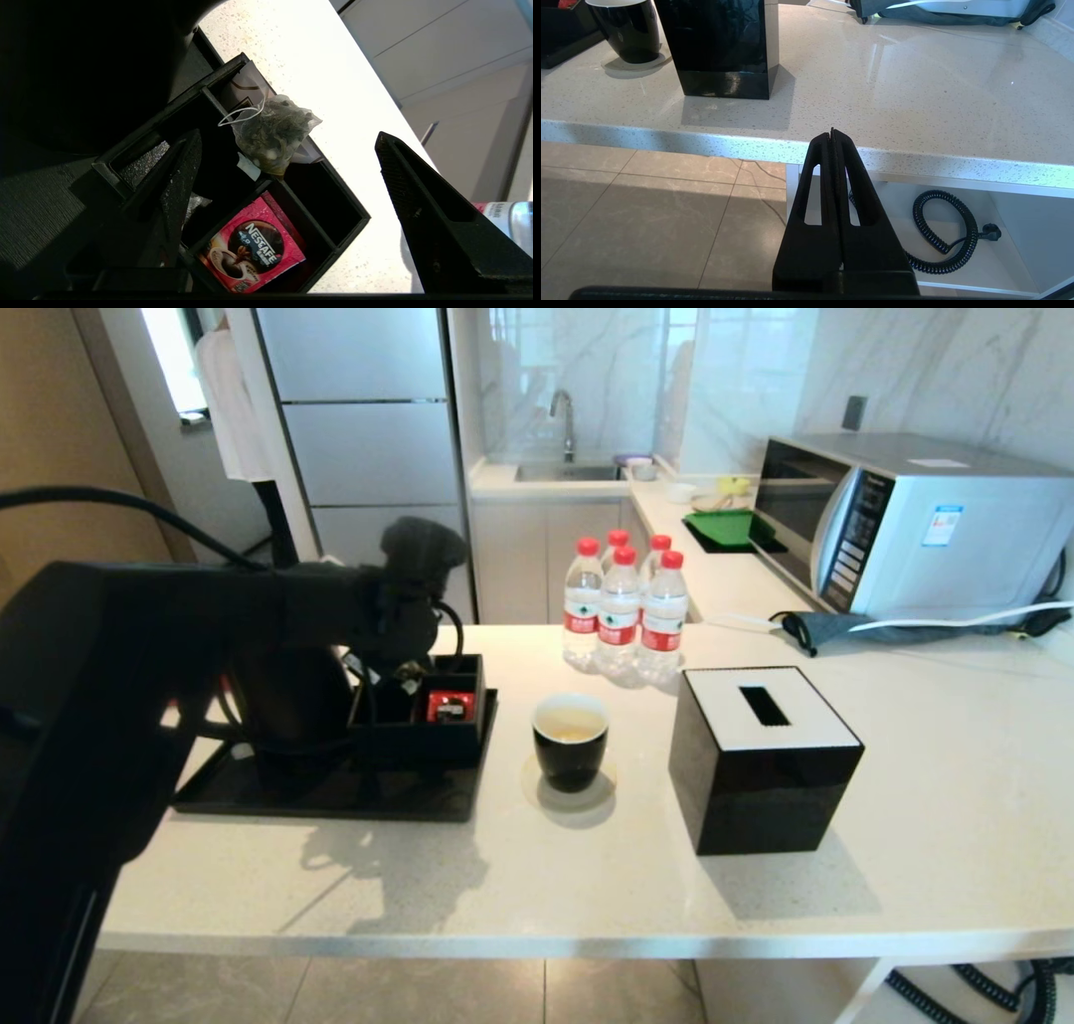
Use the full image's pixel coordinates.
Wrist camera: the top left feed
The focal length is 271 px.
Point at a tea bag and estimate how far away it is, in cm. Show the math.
Location: (274, 133)
Edge pixels: (242, 109), (298, 148)
Apparent size = sqrt((298 - 242)^2 + (148 - 109)^2) = 68 px
True size: about 4.5 cm
Depth = focal length * true size / apparent size = 271 * 4.5 / 68 = 17.9 cm
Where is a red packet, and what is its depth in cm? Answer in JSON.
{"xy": [254, 253], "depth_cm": 22.0}
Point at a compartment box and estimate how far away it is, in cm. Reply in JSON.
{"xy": [266, 200], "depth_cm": 22.3}
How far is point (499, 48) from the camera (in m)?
1.325
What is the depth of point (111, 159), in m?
0.167
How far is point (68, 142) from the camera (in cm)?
19.7
